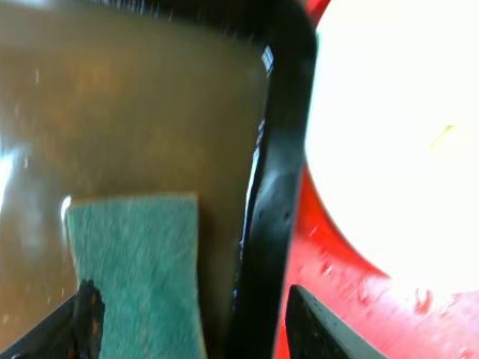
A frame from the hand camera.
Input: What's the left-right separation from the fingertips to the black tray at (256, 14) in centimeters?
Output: 3.0 centimetres to the right
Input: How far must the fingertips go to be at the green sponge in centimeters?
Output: About 6.5 centimetres
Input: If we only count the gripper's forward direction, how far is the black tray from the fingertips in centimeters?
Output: About 11.1 centimetres
